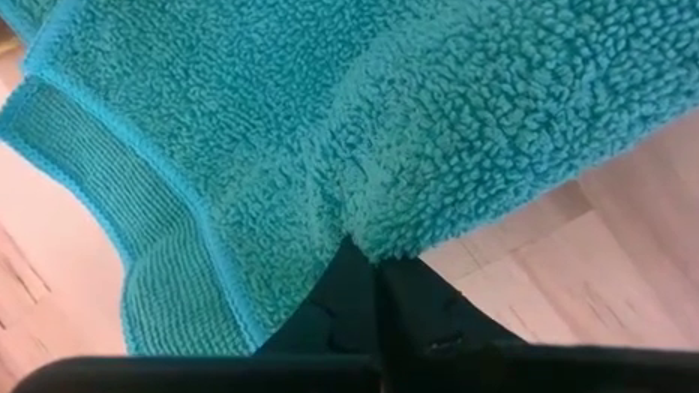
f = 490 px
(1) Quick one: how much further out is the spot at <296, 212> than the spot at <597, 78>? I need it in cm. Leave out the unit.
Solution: 2.2
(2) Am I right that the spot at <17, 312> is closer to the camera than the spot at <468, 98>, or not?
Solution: no
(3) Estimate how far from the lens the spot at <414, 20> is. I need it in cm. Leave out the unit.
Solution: 10.6
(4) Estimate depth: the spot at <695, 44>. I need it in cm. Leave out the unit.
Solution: 8.9
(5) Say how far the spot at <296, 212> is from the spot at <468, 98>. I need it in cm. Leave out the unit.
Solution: 4.6
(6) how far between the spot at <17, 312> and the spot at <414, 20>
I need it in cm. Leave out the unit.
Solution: 19.1
